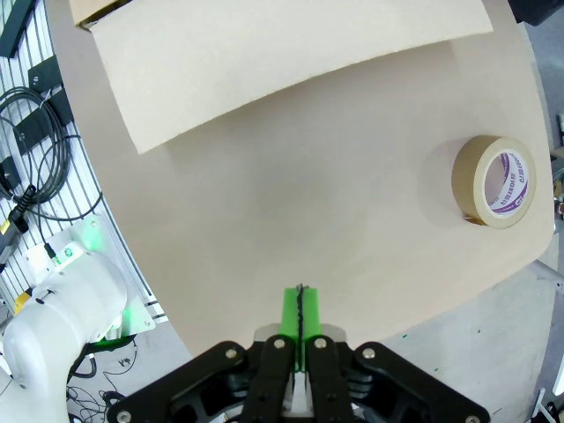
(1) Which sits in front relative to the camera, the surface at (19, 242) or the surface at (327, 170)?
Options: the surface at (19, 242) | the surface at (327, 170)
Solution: the surface at (327, 170)
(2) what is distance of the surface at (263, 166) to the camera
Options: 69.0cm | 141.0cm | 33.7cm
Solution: 33.7cm
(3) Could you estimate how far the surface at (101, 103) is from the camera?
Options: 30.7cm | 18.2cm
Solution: 30.7cm
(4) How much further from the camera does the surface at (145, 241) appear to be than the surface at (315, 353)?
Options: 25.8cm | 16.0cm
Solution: 25.8cm
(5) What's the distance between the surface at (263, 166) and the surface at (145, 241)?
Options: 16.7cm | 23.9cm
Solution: 16.7cm
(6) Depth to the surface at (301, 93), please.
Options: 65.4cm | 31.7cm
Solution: 31.7cm
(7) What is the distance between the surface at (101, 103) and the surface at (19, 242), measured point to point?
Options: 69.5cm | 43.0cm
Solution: 43.0cm
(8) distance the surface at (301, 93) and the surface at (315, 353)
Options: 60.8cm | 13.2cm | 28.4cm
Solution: 28.4cm
